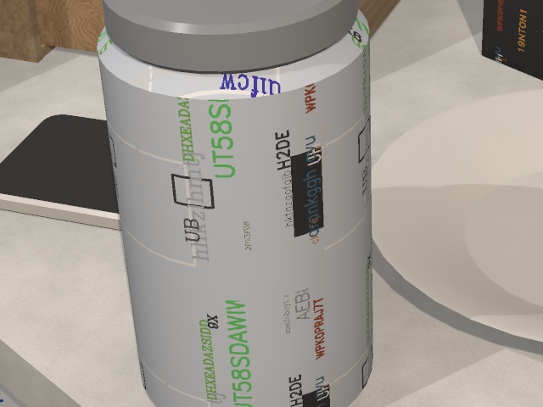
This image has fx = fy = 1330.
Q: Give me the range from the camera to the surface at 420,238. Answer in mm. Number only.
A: 510
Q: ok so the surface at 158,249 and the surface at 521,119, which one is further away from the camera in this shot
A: surface at 521,119
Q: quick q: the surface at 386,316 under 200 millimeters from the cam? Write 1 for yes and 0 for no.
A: 0
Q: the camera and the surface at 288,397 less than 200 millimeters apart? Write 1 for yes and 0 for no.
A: 0
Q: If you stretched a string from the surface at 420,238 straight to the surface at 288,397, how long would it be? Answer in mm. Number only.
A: 111
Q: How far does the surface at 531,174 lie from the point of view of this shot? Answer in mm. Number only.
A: 560
